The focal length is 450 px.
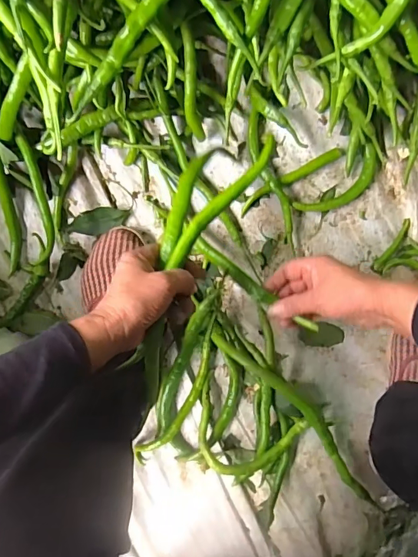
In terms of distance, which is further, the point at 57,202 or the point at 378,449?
the point at 57,202

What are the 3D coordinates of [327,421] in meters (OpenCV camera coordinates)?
(0.159, 0.192, 0.600)

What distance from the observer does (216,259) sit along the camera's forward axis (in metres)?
0.535

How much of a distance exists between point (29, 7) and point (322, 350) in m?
0.488

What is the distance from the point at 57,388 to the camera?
334 mm

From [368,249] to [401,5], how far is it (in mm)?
272

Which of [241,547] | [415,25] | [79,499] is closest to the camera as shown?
[79,499]

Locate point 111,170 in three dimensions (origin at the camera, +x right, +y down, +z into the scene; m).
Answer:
(-0.127, -0.141, 0.581)

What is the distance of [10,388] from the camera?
0.324 m

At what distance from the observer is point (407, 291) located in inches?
15.96

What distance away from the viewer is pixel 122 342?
38.4 centimetres

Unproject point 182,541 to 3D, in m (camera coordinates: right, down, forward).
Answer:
(-0.038, 0.381, 0.647)

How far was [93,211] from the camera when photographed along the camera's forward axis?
583mm

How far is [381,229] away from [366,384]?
0.666 ft

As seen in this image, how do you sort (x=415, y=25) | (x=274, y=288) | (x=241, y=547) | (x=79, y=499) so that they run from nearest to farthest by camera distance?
(x=79, y=499) < (x=415, y=25) < (x=274, y=288) < (x=241, y=547)

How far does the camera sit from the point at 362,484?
0.606m

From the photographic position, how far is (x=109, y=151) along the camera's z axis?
0.575m

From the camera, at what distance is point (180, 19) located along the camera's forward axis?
445mm

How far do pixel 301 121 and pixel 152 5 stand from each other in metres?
0.232

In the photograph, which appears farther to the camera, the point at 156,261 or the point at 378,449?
the point at 378,449

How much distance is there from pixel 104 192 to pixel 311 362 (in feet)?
1.152

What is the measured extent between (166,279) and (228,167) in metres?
0.219

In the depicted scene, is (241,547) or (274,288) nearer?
(274,288)
